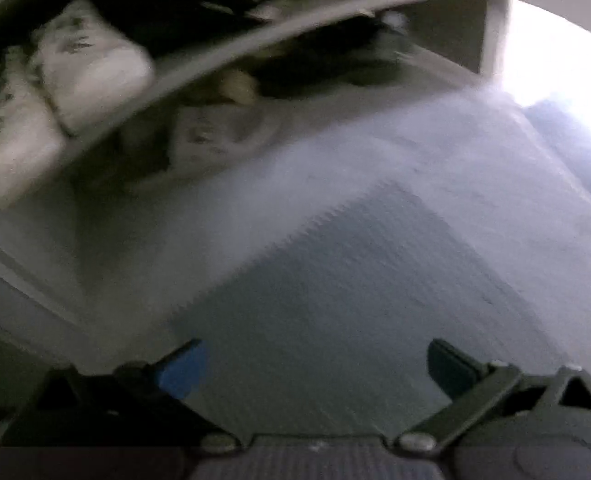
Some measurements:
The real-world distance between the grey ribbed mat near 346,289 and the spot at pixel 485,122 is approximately 31.9 cm.
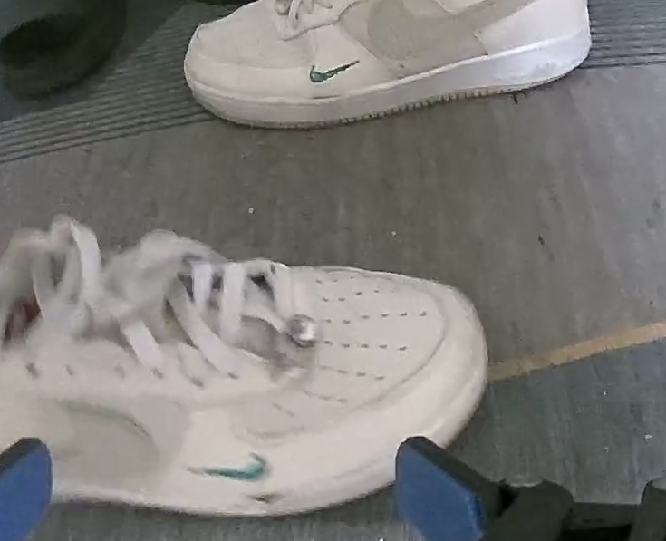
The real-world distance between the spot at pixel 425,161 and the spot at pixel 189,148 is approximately 16.3 cm.
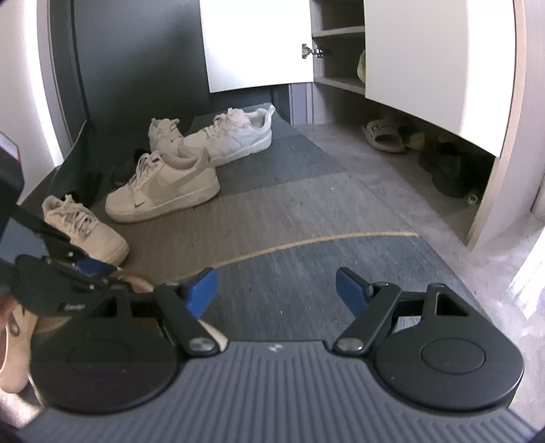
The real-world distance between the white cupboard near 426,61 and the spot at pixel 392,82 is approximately 11.6 cm.
